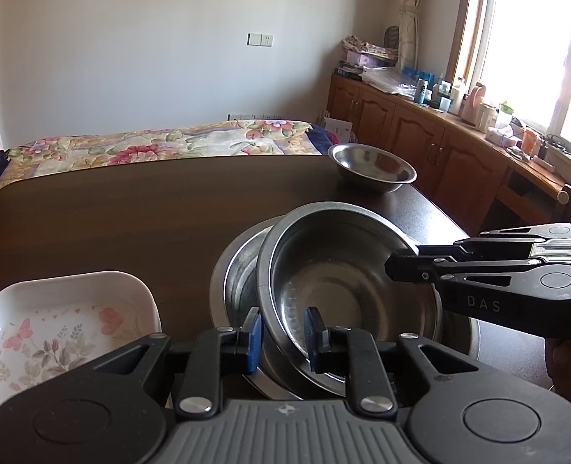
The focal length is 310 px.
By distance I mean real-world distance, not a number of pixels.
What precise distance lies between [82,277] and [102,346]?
5.3cm

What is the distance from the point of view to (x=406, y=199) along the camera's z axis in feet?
1.415

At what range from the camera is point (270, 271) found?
0.530ft

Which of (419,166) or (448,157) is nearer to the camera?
(448,157)

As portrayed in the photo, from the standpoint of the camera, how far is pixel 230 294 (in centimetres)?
17.6

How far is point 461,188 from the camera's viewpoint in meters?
1.217

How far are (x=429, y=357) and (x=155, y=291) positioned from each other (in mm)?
210

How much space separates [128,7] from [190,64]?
0.596 m

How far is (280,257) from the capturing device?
0.184 m

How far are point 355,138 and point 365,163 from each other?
1609 millimetres

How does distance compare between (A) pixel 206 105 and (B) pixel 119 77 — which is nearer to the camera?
(B) pixel 119 77

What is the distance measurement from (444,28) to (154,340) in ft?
7.080

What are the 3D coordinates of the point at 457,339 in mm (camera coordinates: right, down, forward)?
(111, 67, 167)

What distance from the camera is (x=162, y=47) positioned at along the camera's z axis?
5.125 feet

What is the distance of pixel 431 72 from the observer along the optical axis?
1641 millimetres

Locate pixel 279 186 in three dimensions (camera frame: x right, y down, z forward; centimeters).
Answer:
(-0.8, -5.9, 40.0)

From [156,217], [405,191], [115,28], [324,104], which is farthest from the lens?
[324,104]

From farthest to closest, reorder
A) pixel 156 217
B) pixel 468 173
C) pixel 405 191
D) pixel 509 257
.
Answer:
pixel 468 173, pixel 405 191, pixel 156 217, pixel 509 257

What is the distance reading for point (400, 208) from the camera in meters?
0.403

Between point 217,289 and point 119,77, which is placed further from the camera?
point 119,77

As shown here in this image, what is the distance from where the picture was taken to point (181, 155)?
1.061 m

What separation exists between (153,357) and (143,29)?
2.053m

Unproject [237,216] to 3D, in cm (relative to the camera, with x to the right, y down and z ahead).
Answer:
(-5.2, -1.7, 33.2)
